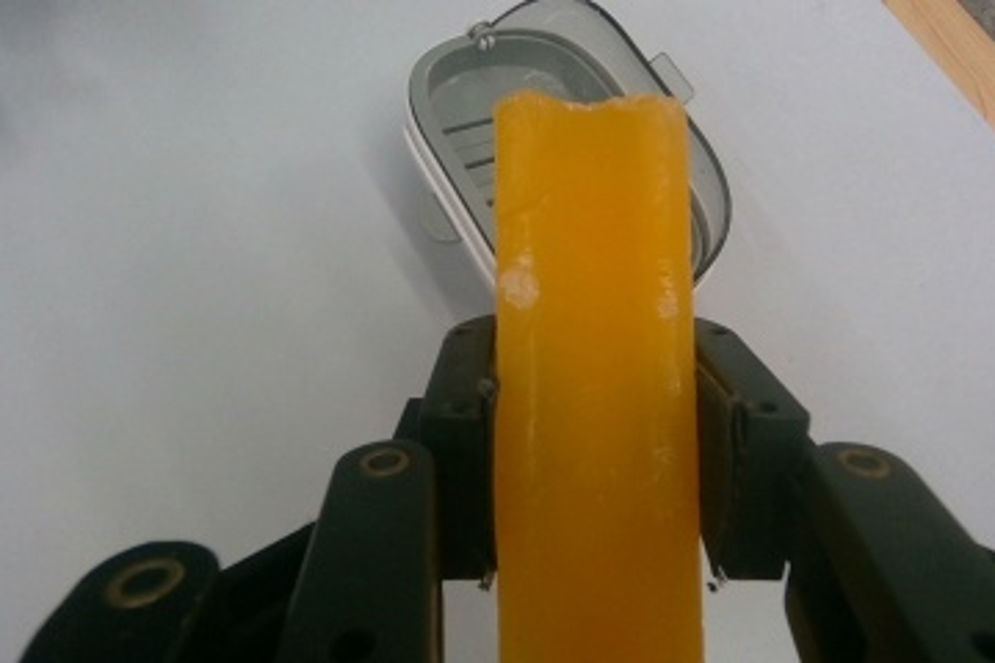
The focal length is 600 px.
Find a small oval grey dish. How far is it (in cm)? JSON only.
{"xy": [462, 125], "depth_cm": 21.6}
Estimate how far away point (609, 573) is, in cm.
8.4
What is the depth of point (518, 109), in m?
0.091
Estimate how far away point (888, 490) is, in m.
0.065
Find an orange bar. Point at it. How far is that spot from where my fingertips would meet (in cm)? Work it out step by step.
Where the fingertips would meet: at (582, 377), depth ~ 11.2 cm
Orange bar: at (598, 374), depth ~ 8.7 cm
Ahead = object depth - fingertip depth = 8.7 - 11.2 = -2.5 cm
Right of the fingertips ~ 0.0 cm
Down from the fingertips ~ -0.2 cm
Straight-line distance = sqrt(ahead**2 + right**2 + down**2) = sqrt((-2.5)**2 + 0.0**2 + (-0.2)**2) = 2.5 cm
